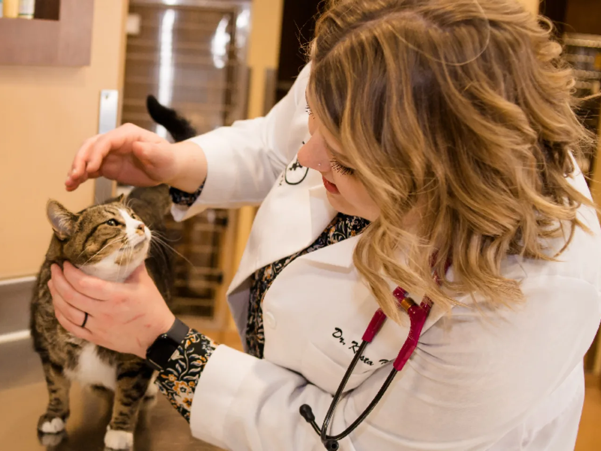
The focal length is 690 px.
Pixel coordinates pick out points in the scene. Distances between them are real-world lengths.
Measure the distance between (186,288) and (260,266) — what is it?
2442 millimetres

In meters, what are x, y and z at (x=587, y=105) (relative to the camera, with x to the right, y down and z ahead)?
(1.23, -0.52, 2.95)

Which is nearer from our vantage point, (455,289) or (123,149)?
(455,289)

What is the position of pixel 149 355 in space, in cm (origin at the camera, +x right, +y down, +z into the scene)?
(-19, 16, 86)

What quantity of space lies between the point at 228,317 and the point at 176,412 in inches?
87.8

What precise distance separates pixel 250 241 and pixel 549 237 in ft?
1.71

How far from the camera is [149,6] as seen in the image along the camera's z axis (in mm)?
3039

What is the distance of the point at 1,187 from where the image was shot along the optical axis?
1.29 metres

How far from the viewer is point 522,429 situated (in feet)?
2.62

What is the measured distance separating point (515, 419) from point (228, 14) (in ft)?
8.71

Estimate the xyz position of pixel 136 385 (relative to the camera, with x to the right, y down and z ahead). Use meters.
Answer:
(-0.24, 0.23, 1.00)

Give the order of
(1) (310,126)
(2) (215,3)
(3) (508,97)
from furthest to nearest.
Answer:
(2) (215,3), (1) (310,126), (3) (508,97)

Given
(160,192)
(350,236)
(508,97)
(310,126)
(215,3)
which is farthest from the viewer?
(215,3)

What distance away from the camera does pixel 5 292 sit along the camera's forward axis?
1.29 meters

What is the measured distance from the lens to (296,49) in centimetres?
364

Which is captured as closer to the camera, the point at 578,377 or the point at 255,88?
the point at 578,377

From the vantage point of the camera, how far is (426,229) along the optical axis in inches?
27.8

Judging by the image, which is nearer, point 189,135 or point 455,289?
point 455,289

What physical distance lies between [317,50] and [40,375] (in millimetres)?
818

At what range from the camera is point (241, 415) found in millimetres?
848

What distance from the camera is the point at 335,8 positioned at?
73 cm

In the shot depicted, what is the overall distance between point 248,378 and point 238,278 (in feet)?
0.79

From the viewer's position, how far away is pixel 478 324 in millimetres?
719
